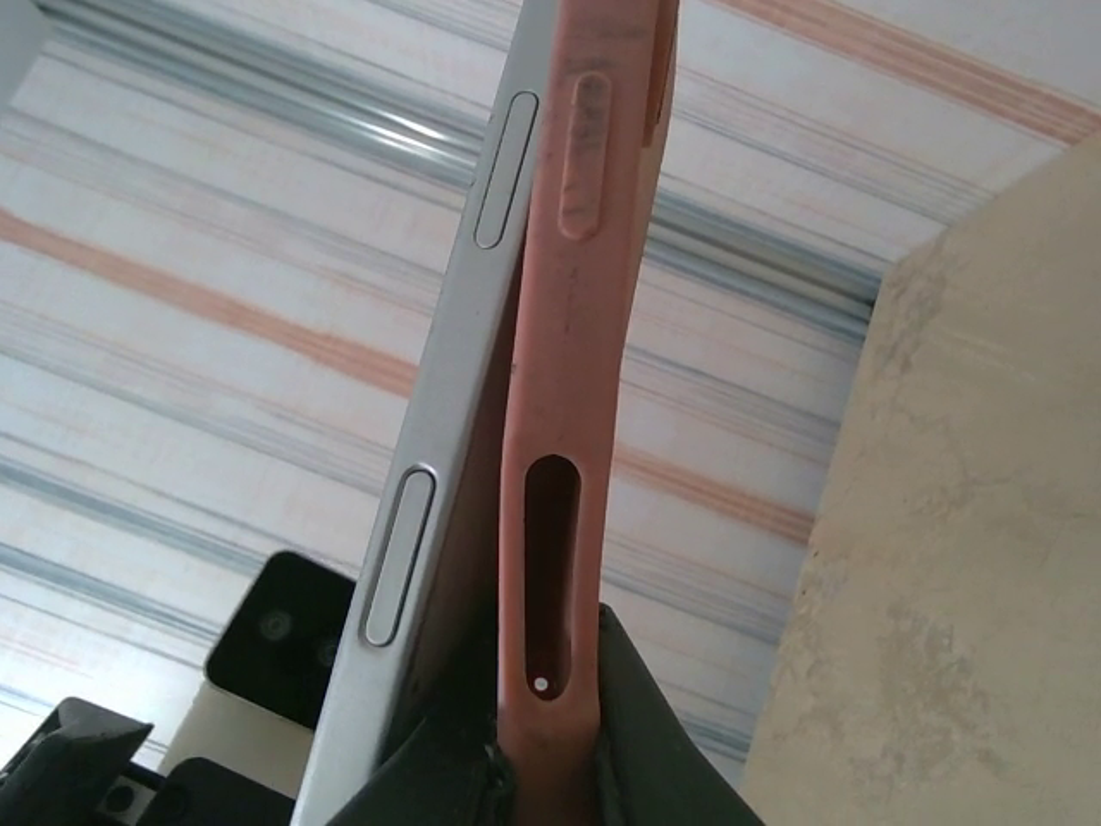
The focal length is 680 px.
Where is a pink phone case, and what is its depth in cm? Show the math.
Location: (606, 121)
Edges: (507, 403), (615, 414)
Size in pixels = √((615 - 507)² + (414 - 403)²) = 109 px
True size ≈ 1.1 cm
Distance from the camera = focal length × true size / size in pixels = 680 × 1.1 / 109 = 6.9 cm
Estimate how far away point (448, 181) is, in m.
0.740
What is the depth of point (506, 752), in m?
0.068
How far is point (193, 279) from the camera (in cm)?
70.5
